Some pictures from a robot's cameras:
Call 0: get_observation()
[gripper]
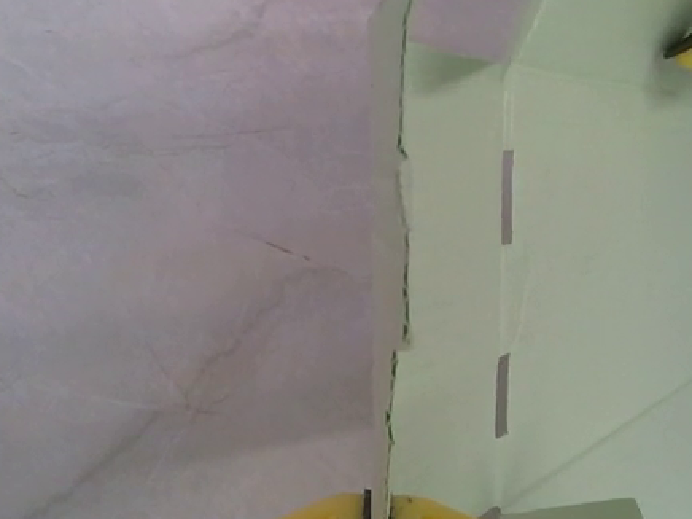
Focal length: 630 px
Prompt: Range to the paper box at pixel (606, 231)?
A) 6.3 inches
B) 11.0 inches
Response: A) 6.3 inches

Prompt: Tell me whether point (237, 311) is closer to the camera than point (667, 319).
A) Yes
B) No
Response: B) No

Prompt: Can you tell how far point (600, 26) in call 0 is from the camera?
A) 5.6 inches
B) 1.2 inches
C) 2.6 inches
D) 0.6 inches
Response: A) 5.6 inches

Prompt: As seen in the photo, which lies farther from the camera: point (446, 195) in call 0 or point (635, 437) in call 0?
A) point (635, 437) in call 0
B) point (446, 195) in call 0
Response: A) point (635, 437) in call 0

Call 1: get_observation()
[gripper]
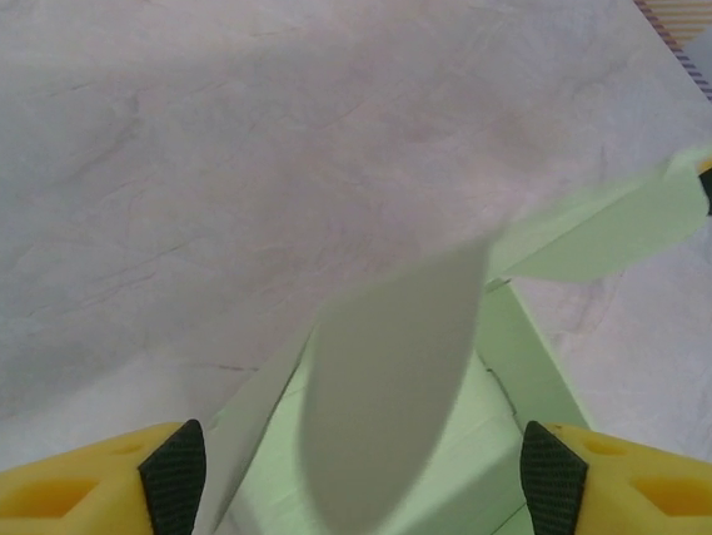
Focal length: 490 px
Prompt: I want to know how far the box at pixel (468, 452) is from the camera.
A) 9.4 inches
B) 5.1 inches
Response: A) 9.4 inches

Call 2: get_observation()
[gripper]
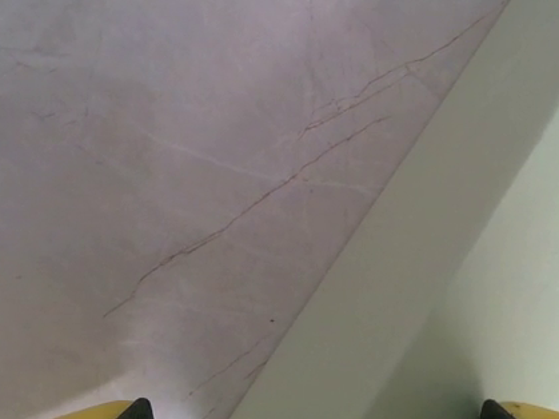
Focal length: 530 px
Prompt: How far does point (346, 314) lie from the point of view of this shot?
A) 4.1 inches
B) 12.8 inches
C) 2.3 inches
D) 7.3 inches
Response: A) 4.1 inches

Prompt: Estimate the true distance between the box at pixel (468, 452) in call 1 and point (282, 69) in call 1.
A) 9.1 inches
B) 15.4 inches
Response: A) 9.1 inches

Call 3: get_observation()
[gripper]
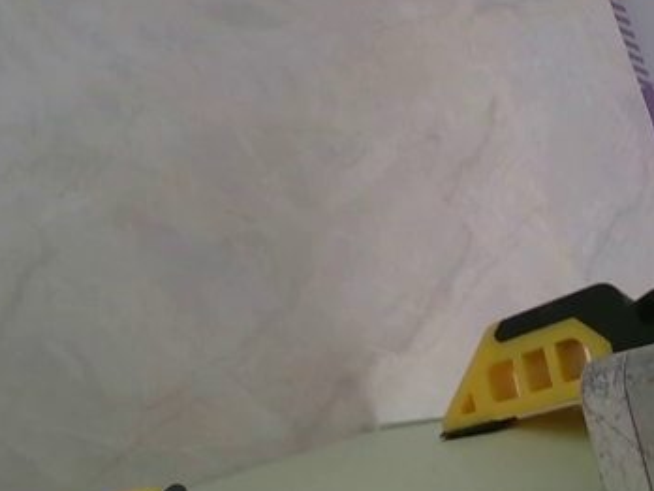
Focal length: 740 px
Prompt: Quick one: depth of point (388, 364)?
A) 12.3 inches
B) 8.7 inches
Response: A) 12.3 inches

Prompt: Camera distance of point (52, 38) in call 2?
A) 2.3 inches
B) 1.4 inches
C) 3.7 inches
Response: C) 3.7 inches

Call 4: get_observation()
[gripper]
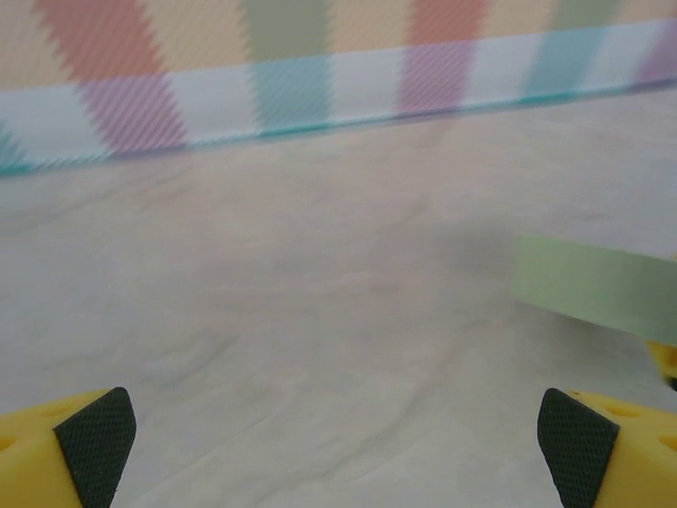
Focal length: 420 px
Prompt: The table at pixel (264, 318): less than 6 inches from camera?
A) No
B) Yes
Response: A) No

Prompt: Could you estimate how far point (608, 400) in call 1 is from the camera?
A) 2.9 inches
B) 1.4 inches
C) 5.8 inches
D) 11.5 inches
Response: D) 11.5 inches

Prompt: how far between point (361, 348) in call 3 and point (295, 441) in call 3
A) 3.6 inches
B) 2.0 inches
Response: B) 2.0 inches

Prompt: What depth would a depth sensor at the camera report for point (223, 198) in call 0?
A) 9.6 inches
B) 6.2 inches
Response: A) 9.6 inches

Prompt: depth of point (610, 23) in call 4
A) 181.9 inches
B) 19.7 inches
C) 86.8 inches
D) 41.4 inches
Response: B) 19.7 inches

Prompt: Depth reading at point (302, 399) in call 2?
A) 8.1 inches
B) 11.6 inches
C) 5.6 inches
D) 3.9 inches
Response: D) 3.9 inches

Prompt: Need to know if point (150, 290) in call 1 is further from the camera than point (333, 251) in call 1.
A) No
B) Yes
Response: A) No

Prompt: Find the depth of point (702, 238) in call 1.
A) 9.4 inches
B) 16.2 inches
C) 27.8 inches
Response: B) 16.2 inches

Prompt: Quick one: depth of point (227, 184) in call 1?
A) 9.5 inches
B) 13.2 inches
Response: A) 9.5 inches

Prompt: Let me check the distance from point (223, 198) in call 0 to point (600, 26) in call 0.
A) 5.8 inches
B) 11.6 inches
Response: A) 5.8 inches

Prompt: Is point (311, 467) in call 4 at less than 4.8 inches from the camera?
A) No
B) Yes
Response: A) No

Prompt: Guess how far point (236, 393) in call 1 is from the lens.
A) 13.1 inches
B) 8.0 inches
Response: B) 8.0 inches

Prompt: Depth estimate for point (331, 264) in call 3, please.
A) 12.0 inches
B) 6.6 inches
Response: A) 12.0 inches

